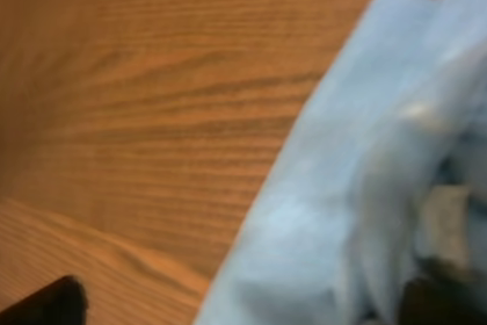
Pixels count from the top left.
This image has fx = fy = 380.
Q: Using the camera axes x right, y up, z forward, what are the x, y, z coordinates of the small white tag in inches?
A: (3.0, -0.7, 5.6)
